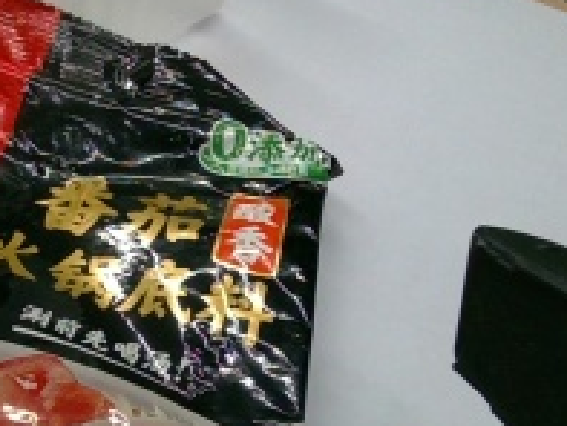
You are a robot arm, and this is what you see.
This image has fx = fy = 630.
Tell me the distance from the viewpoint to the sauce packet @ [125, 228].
about 0.166 m
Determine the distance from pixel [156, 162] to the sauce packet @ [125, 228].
about 0.029 m
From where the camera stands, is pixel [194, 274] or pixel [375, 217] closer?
pixel [194, 274]
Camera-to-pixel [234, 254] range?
about 0.164 m
